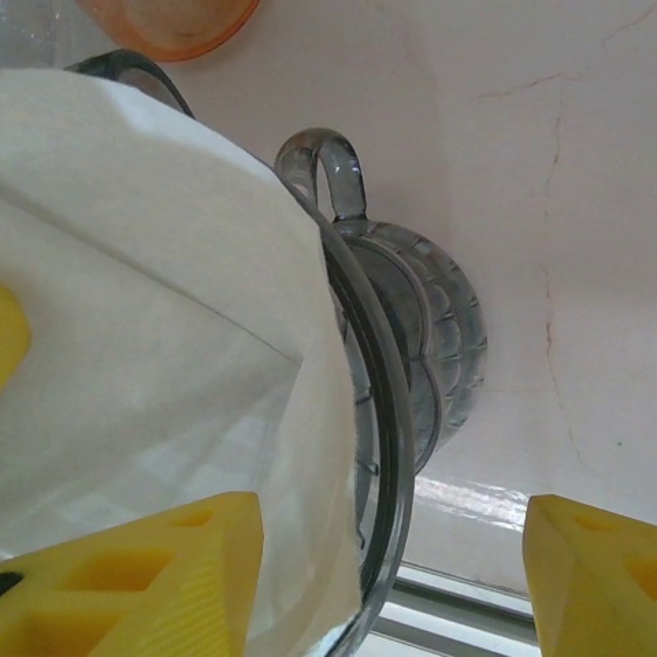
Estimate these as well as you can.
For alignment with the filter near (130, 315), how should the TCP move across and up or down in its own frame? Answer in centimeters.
5.1 centimeters left and 2.8 centimeters up

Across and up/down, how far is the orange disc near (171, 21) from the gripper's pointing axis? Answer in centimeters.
11.0 centimeters left and 9.0 centimeters up

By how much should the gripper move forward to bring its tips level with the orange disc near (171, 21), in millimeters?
Approx. 233 millimeters

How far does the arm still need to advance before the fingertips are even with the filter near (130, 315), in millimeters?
Approx. 24 millimeters

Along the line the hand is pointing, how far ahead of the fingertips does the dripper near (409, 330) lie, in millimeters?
Approx. 68 millimeters

